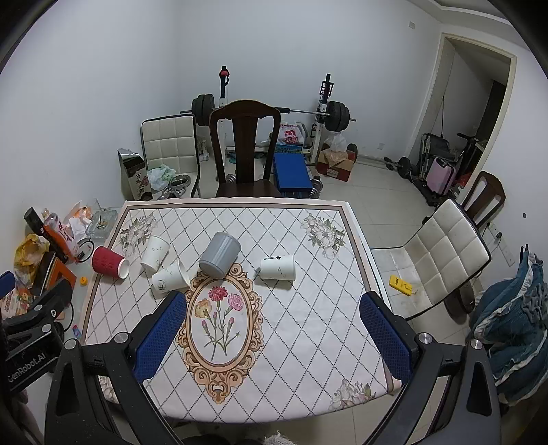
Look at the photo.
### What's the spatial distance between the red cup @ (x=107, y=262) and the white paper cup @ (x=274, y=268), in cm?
Looks like 48.0 cm.

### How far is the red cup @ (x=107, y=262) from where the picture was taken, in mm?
It's roughly 461 mm from the lens.

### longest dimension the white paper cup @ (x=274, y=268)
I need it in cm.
close to 8.7 cm

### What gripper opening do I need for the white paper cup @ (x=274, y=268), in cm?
I'd put it at 5.8 cm.

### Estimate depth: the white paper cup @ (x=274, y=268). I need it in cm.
Approximately 52.5 cm.

